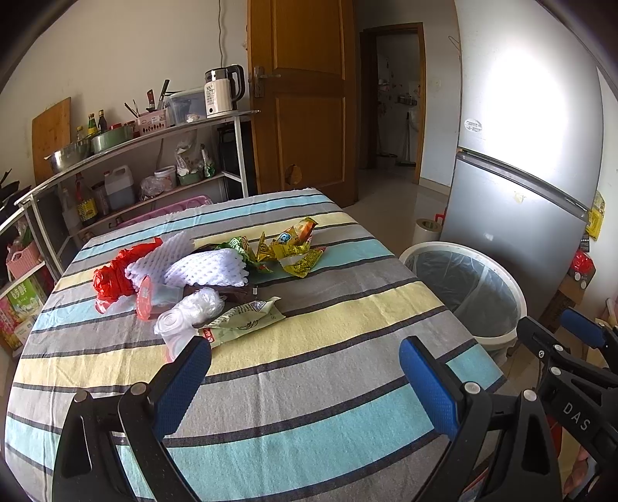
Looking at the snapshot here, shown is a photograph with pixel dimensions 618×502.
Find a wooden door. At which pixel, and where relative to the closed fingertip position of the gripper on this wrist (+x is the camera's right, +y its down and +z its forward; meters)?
(305, 97), offset (-0.004, -1.008, 0.947)

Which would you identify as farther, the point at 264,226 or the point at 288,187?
the point at 288,187

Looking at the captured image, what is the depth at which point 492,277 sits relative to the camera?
0.347 metres

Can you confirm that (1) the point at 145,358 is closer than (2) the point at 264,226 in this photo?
Yes

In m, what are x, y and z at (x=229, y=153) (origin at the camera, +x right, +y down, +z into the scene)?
(-0.443, -0.671, 1.203)

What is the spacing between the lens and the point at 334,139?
1.356 meters

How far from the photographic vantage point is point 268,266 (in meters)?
0.283

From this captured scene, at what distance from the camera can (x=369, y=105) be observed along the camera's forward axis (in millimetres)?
2330

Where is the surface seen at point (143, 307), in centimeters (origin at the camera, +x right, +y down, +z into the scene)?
(-16.7, 3.9, 20.0)

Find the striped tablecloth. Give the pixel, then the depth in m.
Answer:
(309, 371), 0.173 m

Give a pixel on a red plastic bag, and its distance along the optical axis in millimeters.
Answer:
(112, 276), 212 millimeters

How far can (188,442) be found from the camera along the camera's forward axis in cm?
12.0

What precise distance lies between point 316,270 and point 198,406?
0.632 ft

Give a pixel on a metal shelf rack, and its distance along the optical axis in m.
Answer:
[136,142], 0.674 m

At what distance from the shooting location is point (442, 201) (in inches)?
75.75

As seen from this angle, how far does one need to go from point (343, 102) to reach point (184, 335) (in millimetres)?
1582

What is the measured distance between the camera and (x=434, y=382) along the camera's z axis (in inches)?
2.87

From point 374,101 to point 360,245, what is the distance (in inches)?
118.51

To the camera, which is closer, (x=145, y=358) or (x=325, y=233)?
(x=145, y=358)

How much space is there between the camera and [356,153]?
1.524 m

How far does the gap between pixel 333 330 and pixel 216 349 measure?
0.105 metres

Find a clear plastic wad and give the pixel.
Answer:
(189, 313)

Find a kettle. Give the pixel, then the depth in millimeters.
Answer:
(224, 91), 736 millimeters
